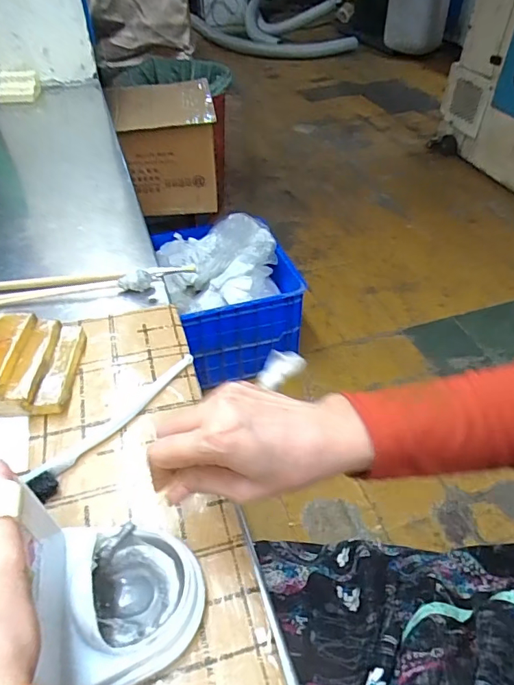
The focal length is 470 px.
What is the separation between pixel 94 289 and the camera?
53.1 centimetres

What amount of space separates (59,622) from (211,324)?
1040 mm

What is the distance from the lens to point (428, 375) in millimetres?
1529

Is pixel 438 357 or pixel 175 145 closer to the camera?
pixel 175 145

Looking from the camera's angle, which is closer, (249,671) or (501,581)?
(249,671)

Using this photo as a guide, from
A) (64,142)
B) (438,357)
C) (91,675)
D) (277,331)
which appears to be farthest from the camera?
(438,357)

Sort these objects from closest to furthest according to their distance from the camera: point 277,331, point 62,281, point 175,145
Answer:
point 62,281, point 175,145, point 277,331

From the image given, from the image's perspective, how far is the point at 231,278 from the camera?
1332mm

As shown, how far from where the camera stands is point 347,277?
6.312ft

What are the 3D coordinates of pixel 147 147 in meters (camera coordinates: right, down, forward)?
(-0.295, -0.527, 1.268)

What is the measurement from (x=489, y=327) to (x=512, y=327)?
0.115m

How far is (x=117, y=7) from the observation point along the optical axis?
1.867 metres

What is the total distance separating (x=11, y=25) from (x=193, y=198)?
0.587 meters

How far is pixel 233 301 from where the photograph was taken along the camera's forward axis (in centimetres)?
128.3

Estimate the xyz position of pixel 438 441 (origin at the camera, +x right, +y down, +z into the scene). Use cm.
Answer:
(11.5, 6.3, 29.9)

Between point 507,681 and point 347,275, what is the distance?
5.690 feet

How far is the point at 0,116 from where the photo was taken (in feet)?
3.324

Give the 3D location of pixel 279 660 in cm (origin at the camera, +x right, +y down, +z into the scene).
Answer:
(1.3, 18.8, 27.7)

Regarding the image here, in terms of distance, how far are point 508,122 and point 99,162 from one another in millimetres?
2319

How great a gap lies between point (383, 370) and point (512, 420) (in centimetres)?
124.1

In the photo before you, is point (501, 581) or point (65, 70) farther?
point (65, 70)

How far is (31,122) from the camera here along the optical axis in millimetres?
1007

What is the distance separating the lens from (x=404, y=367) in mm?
1548
